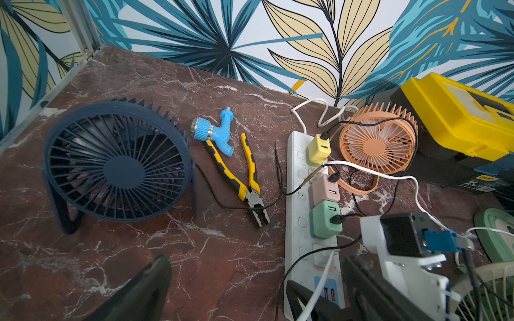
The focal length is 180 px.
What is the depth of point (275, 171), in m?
0.359
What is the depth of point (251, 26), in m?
0.410
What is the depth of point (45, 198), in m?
0.232
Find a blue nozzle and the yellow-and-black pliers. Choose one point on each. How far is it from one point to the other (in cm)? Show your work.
Blue nozzle: at (204, 132), depth ≈ 32.1 cm
Yellow-and-black pliers: at (249, 194), depth ≈ 30.0 cm
Difference across the image ≈ 12.9 cm
Depth difference = 32.1 − 30.0 = 2.1 cm
Distance = √(difference across the image² + depth difference²) = √(12.9² + 2.1²) = 13.1 cm
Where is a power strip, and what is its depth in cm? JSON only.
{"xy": [300, 243], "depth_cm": 26.8}
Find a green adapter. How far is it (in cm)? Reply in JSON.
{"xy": [324, 230], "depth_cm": 25.0}
